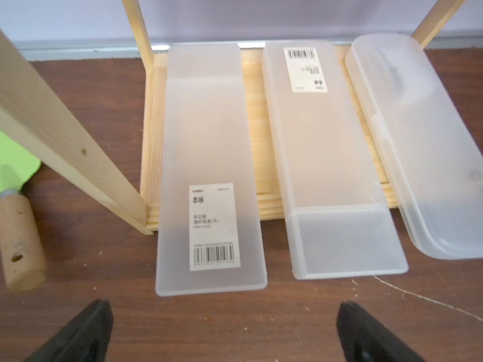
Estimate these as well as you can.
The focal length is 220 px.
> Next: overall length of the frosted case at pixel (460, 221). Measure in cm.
Around 21.5 centimeters.
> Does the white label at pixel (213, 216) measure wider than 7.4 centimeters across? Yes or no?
No.
